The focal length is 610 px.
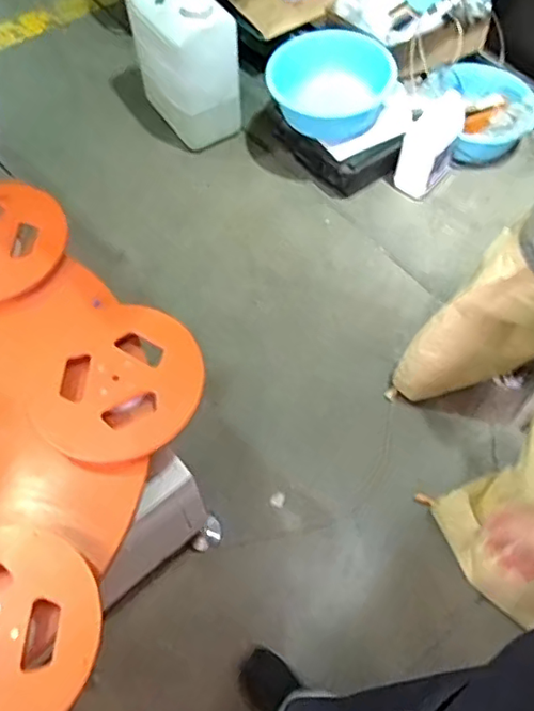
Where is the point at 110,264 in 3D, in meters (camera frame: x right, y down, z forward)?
(-0.414, -0.242, 1.623)

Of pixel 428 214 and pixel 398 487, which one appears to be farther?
pixel 428 214

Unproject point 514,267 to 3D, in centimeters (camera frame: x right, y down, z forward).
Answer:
(43.9, -15.6, 107.2)

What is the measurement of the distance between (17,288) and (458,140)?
4.178 feet

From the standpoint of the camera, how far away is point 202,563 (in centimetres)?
127.6

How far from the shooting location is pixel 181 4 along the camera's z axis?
62.68 inches

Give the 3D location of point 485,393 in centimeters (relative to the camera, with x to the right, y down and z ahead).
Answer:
(53.2, 9.2, 146.9)

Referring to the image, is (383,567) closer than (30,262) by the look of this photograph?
No

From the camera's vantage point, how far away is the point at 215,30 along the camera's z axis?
5.136ft

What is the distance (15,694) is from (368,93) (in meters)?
1.57

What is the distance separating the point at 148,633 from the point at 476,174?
4.848 feet

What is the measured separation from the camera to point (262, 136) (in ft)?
5.99

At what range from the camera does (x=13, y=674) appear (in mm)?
760

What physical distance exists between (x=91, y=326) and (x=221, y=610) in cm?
64.2

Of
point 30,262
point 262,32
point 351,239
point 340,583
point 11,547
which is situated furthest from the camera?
point 262,32

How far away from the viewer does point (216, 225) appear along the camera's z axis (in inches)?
66.37

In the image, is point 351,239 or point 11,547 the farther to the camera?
point 351,239

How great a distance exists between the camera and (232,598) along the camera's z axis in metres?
1.25

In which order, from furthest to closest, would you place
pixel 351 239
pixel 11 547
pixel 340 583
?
pixel 351 239, pixel 340 583, pixel 11 547

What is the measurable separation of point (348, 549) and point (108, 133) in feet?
4.57

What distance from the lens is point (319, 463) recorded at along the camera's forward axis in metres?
1.40

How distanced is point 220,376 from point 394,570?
59.5cm

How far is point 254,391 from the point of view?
1.48m
